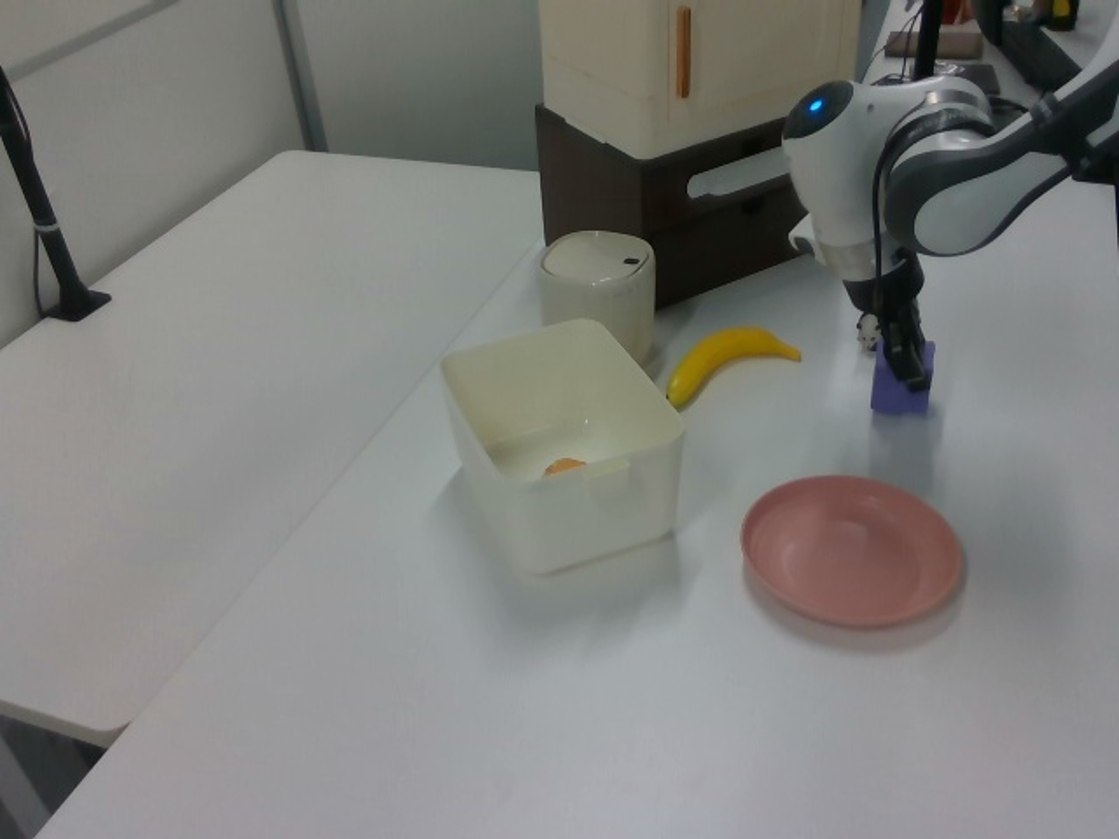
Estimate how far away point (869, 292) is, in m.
1.045
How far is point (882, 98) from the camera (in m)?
0.923
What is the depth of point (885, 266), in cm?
101.2
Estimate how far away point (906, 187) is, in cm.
87.2
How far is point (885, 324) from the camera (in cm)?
107.1
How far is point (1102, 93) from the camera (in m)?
0.799
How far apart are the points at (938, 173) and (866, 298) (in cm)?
21.6
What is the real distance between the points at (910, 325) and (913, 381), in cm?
6.6
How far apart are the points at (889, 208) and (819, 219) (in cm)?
11.0
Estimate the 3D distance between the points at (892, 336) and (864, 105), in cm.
25.0
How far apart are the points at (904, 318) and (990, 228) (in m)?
0.212
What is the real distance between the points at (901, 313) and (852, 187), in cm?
17.4
